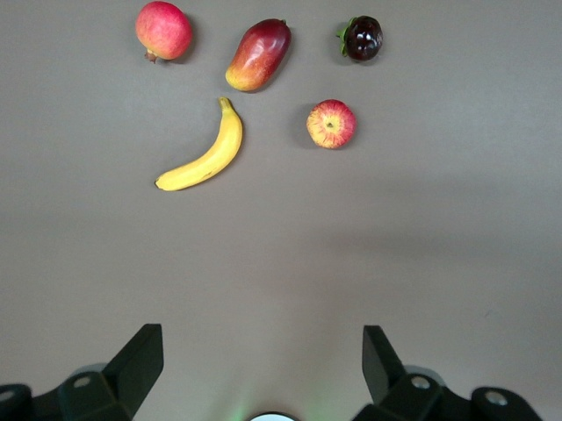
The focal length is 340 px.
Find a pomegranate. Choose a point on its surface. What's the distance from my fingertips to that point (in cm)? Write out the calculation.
Where the fingertips would meet: at (262, 342), depth ≈ 16.4 cm
Pomegranate: at (162, 26), depth ≈ 49.4 cm
Ahead = object depth - fingertip depth = 49.4 - 16.4 = 33.0 cm
Right of the fingertips ≈ -16.7 cm
Down from the fingertips ≈ -33.7 cm
Straight-line distance = √(ahead² + right² + down²) = √(33.0² + (-16.7)² + (-33.7)²) = 50.0 cm
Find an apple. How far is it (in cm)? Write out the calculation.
Pixel: (330, 122)
Edges: (320, 102), (342, 145)
Size in pixels = √((342 - 320)² + (145 - 102)²) = 48 px
Real size ≈ 7.3 cm
Distance from the camera = focal length × real size / size in pixels = 340 × 7.3 / 48 = 51.7 cm
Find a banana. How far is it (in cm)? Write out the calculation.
Pixel: (199, 170)
Edges: (178, 190), (237, 114)
Size in pixels = √((237 - 178)² + (190 - 114)²) = 96 px
Real size ≈ 16.1 cm
Distance from the camera = focal length × real size / size in pixels = 340 × 16.1 / 96 = 57.0 cm
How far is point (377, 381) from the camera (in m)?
0.13
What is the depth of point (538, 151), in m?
0.56
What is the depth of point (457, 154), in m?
0.57
